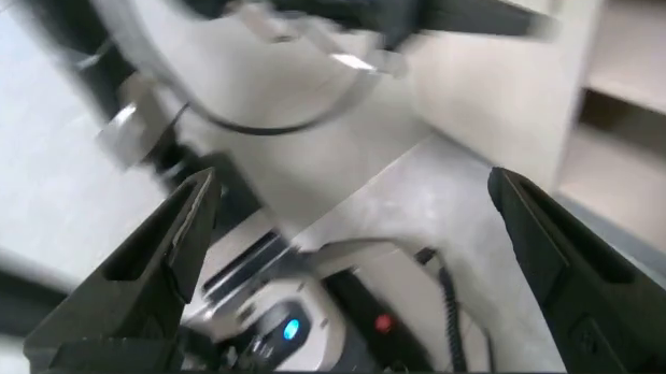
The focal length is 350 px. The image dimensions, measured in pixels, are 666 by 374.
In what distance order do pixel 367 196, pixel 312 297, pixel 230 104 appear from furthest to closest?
pixel 367 196
pixel 230 104
pixel 312 297

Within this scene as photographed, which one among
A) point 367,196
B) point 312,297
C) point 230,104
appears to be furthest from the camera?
point 367,196

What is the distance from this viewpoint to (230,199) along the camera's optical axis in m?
0.71

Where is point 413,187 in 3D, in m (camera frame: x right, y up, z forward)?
(0.244, -0.002, 1.064)

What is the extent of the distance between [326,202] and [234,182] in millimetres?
428

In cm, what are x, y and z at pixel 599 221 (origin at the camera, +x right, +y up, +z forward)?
(50.0, -6.6, 66.1)

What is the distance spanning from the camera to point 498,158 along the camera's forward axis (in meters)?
0.82

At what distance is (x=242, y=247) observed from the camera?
0.64 metres

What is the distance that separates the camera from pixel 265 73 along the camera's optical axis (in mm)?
760

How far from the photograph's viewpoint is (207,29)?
681mm

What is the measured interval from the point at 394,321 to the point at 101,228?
2.305 ft

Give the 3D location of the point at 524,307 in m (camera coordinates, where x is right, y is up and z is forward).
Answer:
(0.416, -0.263, 0.767)

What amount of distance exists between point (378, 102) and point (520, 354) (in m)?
0.66

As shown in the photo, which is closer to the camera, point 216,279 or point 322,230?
point 216,279

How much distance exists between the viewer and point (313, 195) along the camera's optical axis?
1.08 metres

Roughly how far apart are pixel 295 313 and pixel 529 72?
0.54m

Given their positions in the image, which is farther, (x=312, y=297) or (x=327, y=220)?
(x=327, y=220)

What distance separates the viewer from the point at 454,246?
0.91 metres

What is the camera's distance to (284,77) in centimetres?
78.4

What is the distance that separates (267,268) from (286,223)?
0.51 meters

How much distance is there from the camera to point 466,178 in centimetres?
100.8

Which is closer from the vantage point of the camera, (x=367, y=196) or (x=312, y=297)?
(x=312, y=297)

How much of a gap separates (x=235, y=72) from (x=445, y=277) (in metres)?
0.66
